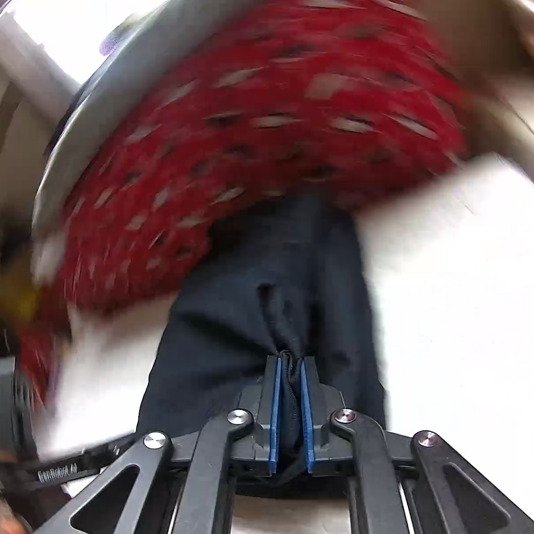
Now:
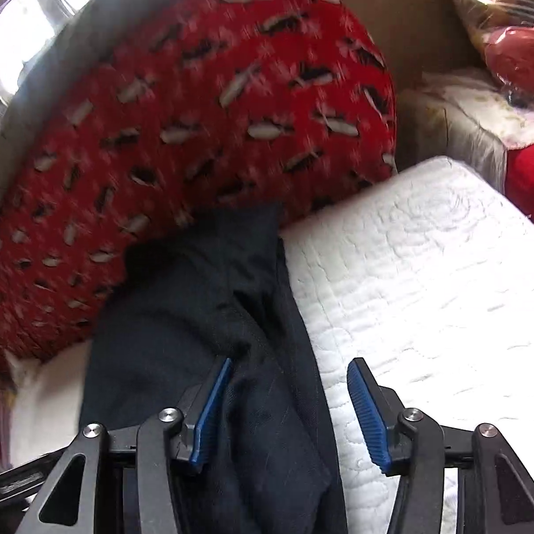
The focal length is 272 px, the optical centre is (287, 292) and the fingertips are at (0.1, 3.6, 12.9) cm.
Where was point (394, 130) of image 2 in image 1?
[460, 135]
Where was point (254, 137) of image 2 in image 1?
[340, 129]
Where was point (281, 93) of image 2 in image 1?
[363, 94]
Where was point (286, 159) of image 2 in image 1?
[367, 151]
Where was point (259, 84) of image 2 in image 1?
[346, 84]
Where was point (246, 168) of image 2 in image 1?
[333, 156]
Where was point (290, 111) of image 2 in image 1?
[371, 109]
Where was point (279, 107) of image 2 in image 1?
[361, 105]
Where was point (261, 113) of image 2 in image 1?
[346, 109]
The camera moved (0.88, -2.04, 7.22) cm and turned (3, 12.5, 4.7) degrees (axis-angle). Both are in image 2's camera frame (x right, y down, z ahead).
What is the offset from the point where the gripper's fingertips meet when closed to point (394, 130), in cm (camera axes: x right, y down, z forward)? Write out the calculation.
In image 1: (460, 135)
Lens distortion: too large to triangulate
Estimated depth ≈ 20.9 cm
Right of the camera ≈ 10.1 cm
Down from the camera ≈ -15.3 cm
From the fingertips = (right, down, depth) - fingertips = (10.1, -15.3, 20.9) - (0.1, 3.6, 12.9) = (10.0, -18.9, 8.0) cm
Between the fingers? no
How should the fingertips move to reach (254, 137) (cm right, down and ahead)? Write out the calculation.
In image 1: (340, 129)
Lens distortion: too large to triangulate
Estimated depth ≈ 19.5 cm
Right of the camera ≈ -2.7 cm
Down from the camera ≈ -12.7 cm
From the fingertips = (right, down, depth) - fingertips = (-2.7, -12.7, 19.5) - (0.1, 3.6, 12.9) = (-2.8, -16.3, 6.6) cm
Between the fingers? no
